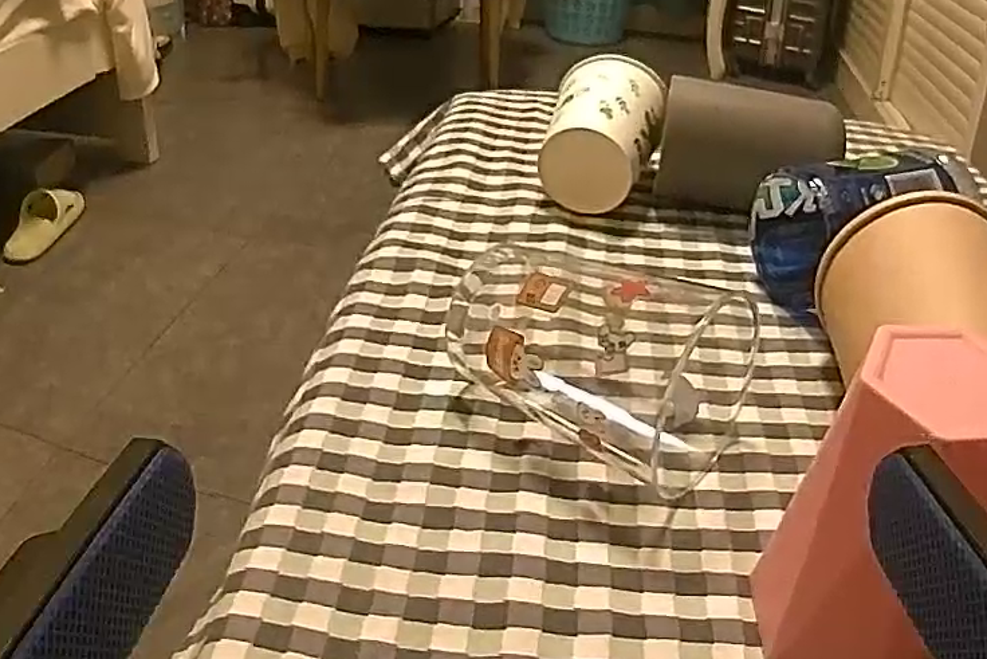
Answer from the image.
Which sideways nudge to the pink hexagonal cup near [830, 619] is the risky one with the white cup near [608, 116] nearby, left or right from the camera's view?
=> left
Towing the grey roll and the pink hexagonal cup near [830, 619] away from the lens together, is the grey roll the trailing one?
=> no
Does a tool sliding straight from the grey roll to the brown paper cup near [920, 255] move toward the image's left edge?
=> no
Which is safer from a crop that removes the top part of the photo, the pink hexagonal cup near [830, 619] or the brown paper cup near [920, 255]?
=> the pink hexagonal cup
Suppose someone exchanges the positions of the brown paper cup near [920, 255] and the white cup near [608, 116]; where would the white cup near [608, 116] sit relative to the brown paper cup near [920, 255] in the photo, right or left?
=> right
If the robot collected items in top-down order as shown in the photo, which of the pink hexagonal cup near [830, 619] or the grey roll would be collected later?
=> the pink hexagonal cup
